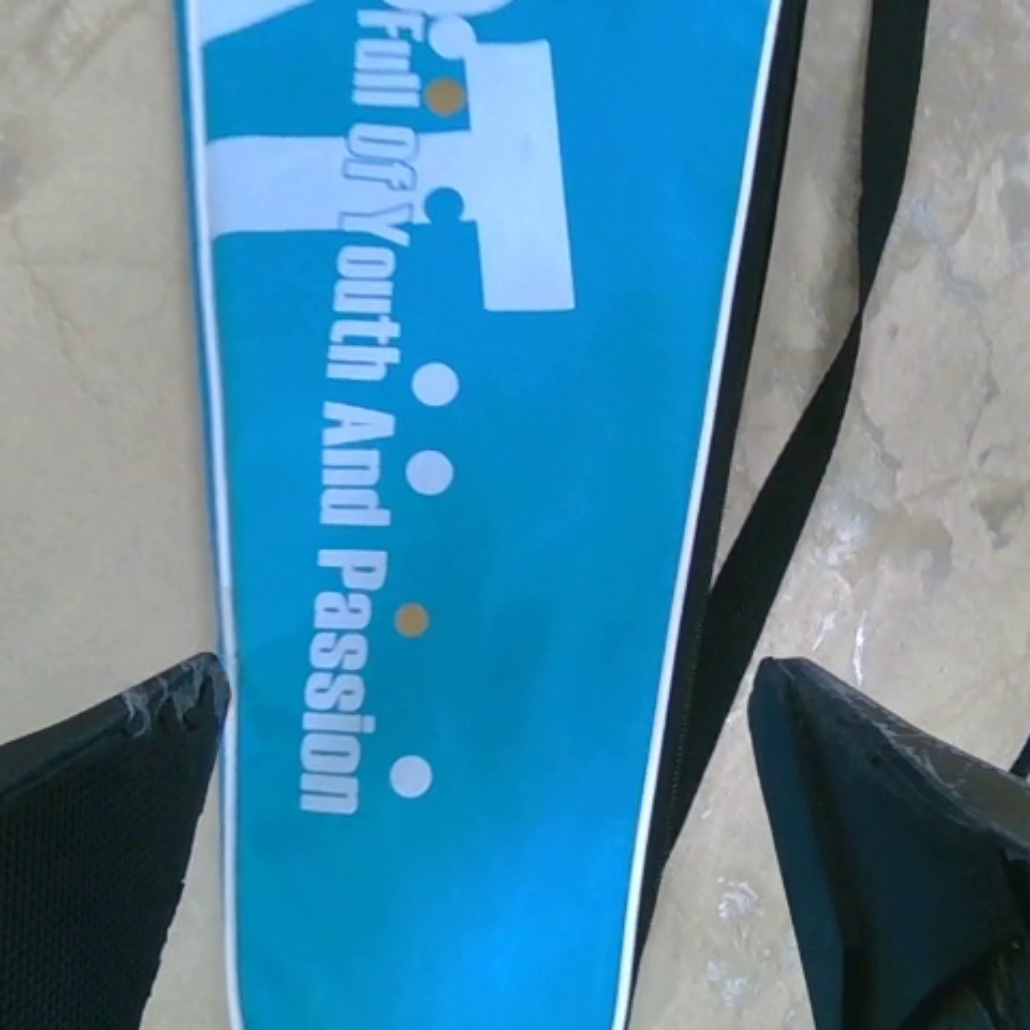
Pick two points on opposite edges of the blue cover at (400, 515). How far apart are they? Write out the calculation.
Physical size ≈ 12.7 cm
Edges: (215, 515), (696, 515)
Apparent size = 696 − 215 = 481 px
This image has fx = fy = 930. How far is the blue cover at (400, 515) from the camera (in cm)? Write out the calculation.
Distance = focal length × physical size ÷ apparent size = 930 × 12.7 ÷ 481 = 24.6 cm
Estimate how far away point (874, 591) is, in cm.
28.8
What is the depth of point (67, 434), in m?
0.262
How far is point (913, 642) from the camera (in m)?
0.288
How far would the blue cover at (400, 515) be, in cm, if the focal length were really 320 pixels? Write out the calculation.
Distance = focal length × physical size ÷ apparent size = 320 × 12.7 ÷ 481 = 8.4 cm
